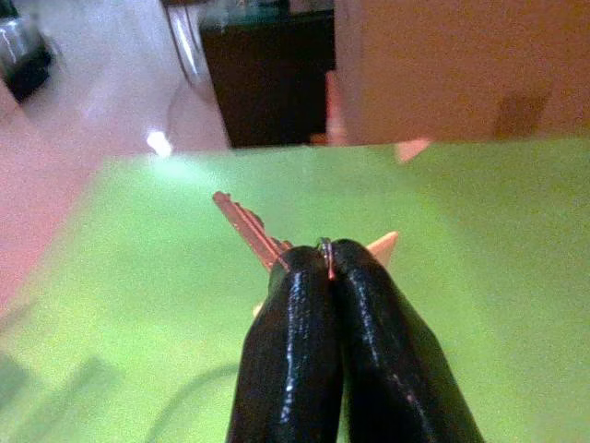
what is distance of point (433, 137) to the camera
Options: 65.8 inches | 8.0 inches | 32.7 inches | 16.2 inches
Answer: 16.2 inches
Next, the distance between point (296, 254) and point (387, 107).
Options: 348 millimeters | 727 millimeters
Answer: 348 millimeters
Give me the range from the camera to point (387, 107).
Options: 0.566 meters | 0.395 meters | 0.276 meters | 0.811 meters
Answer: 0.395 meters
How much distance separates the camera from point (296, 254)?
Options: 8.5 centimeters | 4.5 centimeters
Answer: 8.5 centimeters
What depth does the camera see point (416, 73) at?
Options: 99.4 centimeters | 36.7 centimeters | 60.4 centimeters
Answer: 36.7 centimeters
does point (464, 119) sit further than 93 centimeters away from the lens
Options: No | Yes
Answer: No
